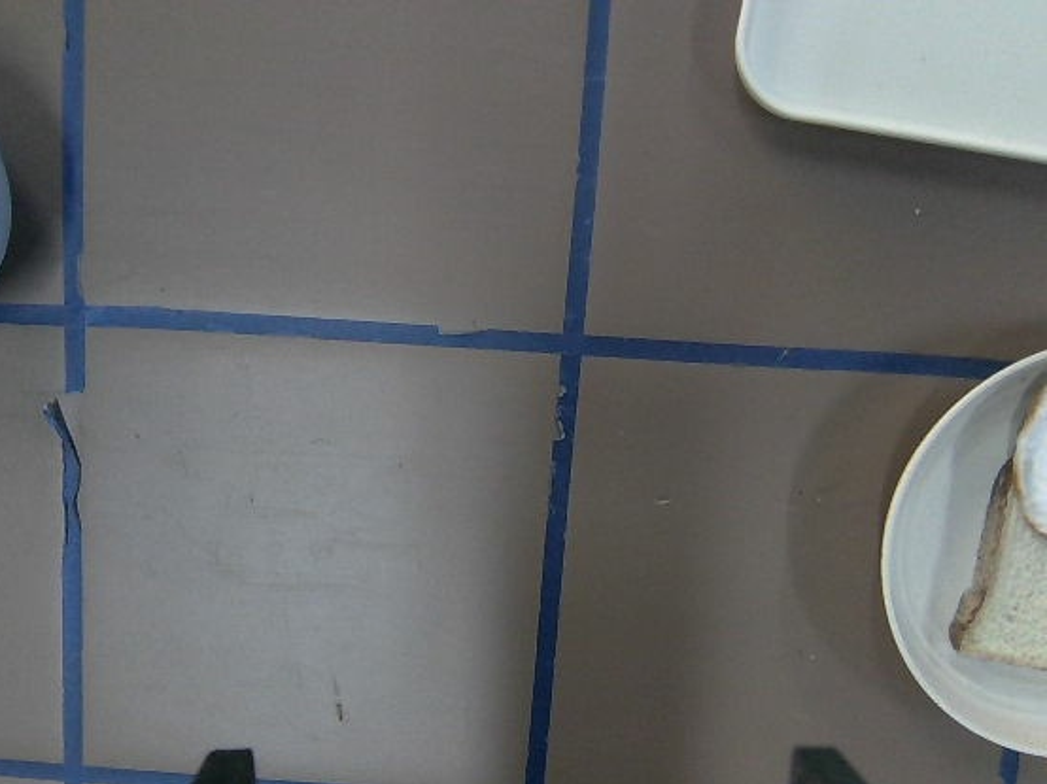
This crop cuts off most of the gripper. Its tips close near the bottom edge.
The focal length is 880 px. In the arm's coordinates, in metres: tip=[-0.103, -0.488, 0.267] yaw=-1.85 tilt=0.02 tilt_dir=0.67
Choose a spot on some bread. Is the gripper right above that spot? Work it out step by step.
Bread: pixel (998, 624)
Going straight down, the gripper lands at: (487, 517)
Error right in the picture ≈ 0.241 m
Error up in the picture ≈ -0.054 m
Picture right, in the arm's axes = (cos(yaw), sin(yaw)) = (cos(-1.85), sin(-1.85)) = (-0.276, -0.961)
Picture up, in the arm's axes = (-sin(yaw), cos(yaw)) = (0.961, -0.276)
Move = error right × picture right + error up × picture up = 0.241 × (-0.276, -0.961) + (-0.054) × (0.961, -0.276) = (-0.118, -0.217) m
New position = tip + move = (-0.103, -0.488) + (-0.118, -0.217) = (-0.221, -0.705) m
Distance to move = √((-0.118)² + (-0.217)²) = 0.247 m
Lined up (within 0.02 m)? 0.247 ≥ 0.02, so no
